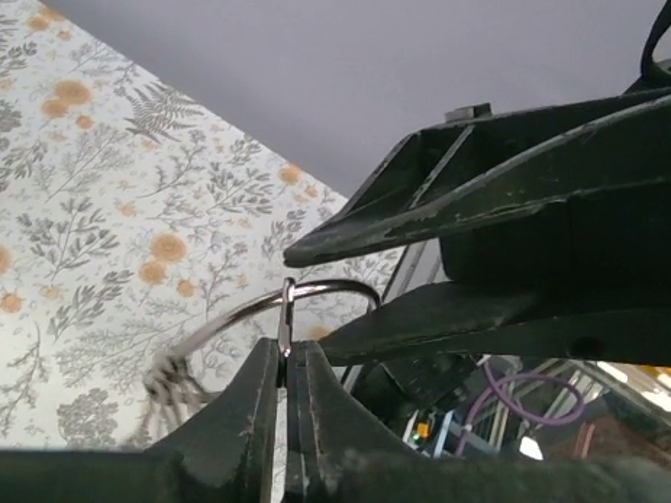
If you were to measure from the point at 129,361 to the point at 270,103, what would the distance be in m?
0.448

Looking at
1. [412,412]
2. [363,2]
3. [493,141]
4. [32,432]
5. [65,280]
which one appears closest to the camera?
[493,141]

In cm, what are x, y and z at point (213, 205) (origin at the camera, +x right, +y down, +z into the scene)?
(-15.2, -5.8, 69.9)

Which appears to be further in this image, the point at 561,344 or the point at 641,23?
the point at 641,23

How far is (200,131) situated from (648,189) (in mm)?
678

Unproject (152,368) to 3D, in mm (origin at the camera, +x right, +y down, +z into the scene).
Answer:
(-174, 111, 519)

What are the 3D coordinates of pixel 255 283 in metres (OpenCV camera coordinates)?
(-0.093, 0.037, 0.652)

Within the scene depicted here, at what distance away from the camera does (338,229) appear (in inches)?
6.36

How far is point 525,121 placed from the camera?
182mm

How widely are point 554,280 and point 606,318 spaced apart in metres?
0.029

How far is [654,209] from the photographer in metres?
0.168

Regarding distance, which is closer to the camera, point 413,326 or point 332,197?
point 413,326

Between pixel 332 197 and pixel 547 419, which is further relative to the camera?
pixel 332 197

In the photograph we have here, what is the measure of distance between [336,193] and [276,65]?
0.194 m

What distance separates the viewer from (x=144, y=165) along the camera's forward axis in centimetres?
69.0

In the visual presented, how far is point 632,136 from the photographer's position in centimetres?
14.9

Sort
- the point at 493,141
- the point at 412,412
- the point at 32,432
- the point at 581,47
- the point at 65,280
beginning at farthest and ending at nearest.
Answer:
the point at 581,47 → the point at 412,412 → the point at 65,280 → the point at 32,432 → the point at 493,141

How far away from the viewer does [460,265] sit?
0.216 meters

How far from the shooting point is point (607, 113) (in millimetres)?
168

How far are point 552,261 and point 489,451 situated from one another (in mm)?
514

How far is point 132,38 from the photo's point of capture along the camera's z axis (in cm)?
83.6

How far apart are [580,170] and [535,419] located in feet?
1.951

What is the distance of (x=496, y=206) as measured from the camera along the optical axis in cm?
15.6
